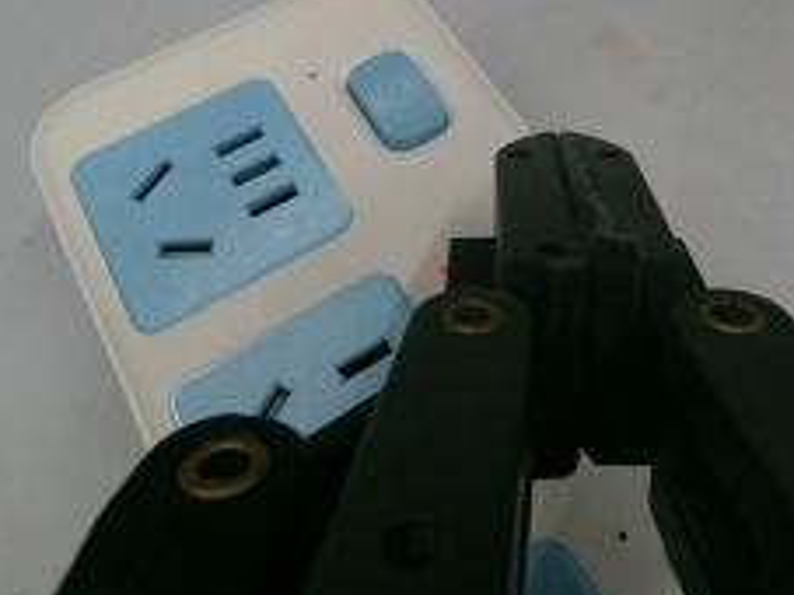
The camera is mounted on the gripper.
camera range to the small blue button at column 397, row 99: 121 mm.
